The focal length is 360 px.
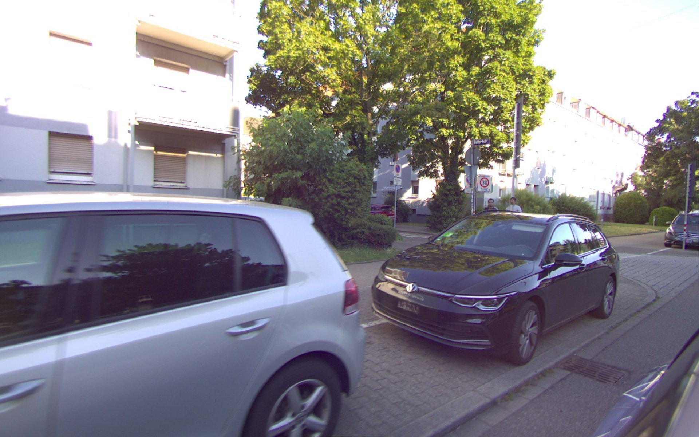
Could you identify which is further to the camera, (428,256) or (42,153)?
(42,153)

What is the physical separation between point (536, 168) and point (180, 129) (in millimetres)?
27285

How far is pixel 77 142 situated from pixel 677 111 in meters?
30.5

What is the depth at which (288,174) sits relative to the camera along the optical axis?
1026cm

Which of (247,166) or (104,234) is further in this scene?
(247,166)

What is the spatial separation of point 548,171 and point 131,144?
32300 mm

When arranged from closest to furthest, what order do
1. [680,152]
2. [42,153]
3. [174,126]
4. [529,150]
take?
[42,153] < [174,126] < [680,152] < [529,150]

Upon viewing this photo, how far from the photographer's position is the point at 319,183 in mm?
10739

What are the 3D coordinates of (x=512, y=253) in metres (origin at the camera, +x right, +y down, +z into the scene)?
(1.91, 0.43, 4.12)

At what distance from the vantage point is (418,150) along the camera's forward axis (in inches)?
950

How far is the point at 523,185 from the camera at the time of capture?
94.0ft

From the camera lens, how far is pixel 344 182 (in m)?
10.1

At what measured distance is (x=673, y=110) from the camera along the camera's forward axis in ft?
71.4

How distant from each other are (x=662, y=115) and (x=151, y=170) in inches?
1104

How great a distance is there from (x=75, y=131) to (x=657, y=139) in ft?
106

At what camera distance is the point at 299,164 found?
10.4m

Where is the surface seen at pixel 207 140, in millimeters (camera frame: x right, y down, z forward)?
(-4991, -2584, 13102)

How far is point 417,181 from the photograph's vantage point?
98.2 ft

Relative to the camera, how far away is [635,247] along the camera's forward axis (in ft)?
47.9

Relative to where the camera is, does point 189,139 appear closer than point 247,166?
No

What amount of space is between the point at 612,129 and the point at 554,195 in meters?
17.4

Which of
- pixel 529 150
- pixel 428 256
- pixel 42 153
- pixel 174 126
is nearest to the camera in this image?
pixel 428 256

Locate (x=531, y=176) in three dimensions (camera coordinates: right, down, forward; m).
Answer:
(14.98, -2.94, 29.00)
